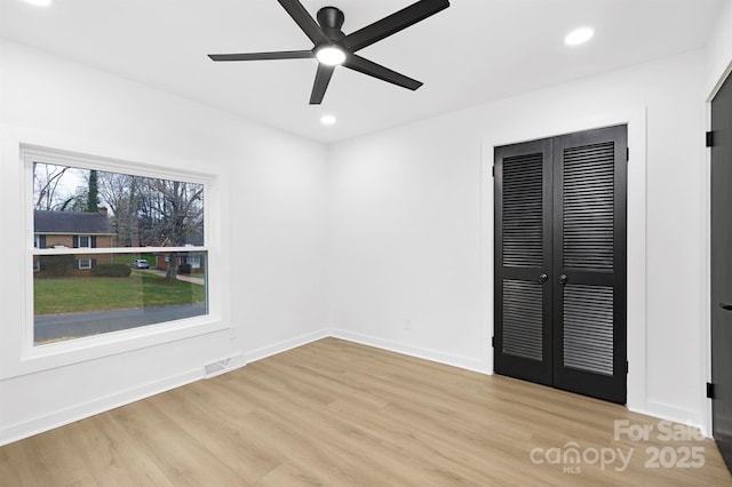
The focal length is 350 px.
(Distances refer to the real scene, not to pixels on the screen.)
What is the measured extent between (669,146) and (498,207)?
1298mm

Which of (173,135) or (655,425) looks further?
(173,135)

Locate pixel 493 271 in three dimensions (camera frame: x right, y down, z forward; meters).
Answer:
(1.24, 0.27, 3.40)

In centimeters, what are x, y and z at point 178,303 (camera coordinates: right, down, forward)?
(-184, 59, 345)

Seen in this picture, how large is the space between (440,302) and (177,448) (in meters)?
2.62

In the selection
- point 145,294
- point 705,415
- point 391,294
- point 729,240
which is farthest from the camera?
point 391,294

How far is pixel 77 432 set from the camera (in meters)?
2.45

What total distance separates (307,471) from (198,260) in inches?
93.3

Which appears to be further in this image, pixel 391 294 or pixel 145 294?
pixel 391 294

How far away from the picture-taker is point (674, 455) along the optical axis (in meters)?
2.14

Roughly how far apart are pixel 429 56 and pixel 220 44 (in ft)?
4.86

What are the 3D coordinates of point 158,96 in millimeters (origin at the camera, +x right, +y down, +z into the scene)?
(-1837, -1301, 3098)

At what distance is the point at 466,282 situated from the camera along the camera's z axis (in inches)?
141

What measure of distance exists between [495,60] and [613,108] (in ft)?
3.39

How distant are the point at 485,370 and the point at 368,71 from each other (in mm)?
2865

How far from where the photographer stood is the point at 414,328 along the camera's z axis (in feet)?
13.1

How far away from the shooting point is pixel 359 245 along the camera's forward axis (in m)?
4.51

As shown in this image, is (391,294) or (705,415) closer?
(705,415)

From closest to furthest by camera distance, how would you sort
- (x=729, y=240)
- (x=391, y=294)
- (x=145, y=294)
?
(x=729, y=240) < (x=145, y=294) < (x=391, y=294)

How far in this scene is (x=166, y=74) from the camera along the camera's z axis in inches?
112

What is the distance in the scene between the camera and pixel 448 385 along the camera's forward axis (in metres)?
3.16

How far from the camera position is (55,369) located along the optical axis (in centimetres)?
255

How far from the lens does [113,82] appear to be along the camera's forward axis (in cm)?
284
